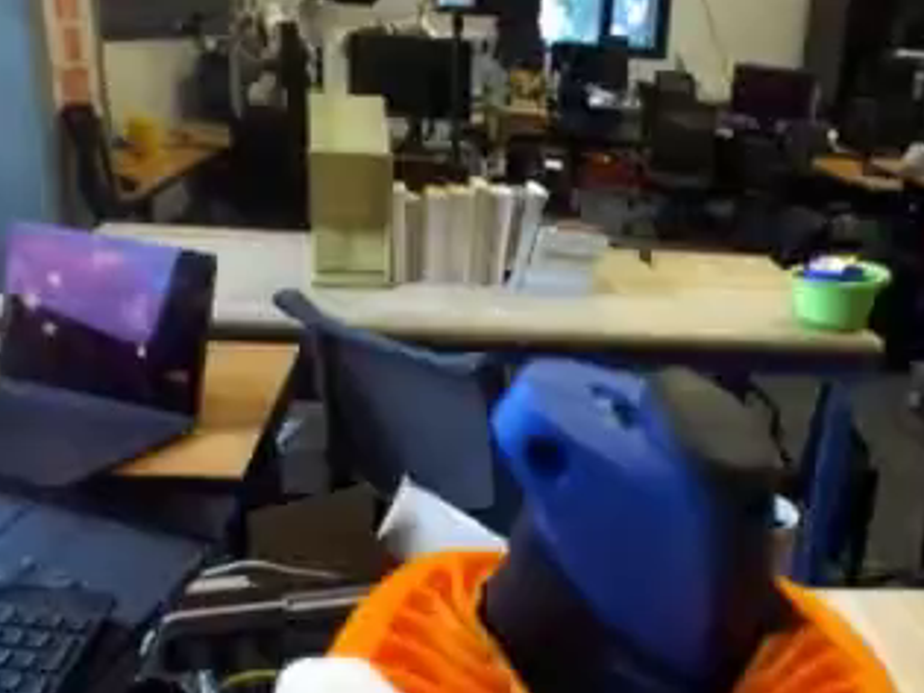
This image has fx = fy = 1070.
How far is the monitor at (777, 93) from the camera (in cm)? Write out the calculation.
True size ≈ 44.5 cm
Edge pixels: (731, 93), (816, 93)
Size in pixels = 816 - 731 = 85 px
Distance = focal length * true size / size in pixels = 1070 * 44.5 / 85 = 560.2 cm
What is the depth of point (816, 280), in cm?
235.3
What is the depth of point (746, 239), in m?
5.085
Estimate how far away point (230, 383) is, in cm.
168.7
